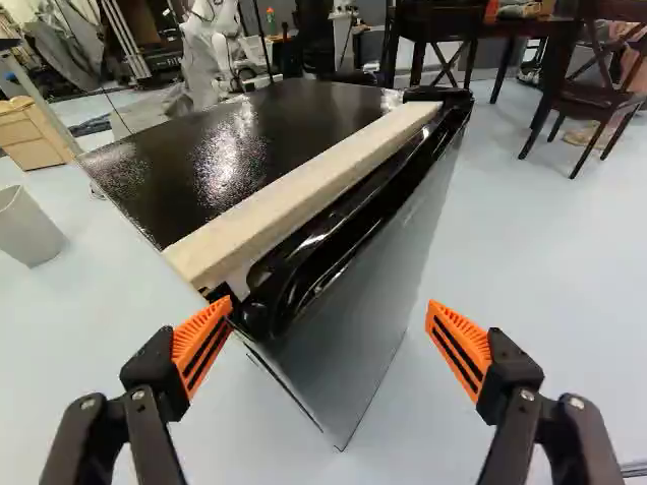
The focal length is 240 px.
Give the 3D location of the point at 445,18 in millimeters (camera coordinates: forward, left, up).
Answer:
(1458, -737, 1355)

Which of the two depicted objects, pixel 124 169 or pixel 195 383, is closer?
pixel 195 383

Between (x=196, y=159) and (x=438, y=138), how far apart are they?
0.322 m

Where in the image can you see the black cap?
[437,95]

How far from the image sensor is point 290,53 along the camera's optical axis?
230.8 cm

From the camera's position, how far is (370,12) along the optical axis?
2668 mm

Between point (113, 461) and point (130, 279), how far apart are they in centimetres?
143.4

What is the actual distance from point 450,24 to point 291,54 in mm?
1420

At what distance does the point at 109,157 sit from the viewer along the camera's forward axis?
354mm

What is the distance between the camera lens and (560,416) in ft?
0.296

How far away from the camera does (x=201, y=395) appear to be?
802 mm

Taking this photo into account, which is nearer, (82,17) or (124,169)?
(124,169)

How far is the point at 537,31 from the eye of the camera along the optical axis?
154.0 cm

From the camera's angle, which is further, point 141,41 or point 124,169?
point 141,41

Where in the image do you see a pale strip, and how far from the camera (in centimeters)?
(303, 191), 23.7 centimeters

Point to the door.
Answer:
[354,313]

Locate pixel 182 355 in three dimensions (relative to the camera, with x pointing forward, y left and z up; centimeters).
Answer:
(12.1, 7.0, -5.6)

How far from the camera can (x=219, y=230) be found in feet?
0.686

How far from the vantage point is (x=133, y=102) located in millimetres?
4104

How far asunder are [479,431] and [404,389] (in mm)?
222
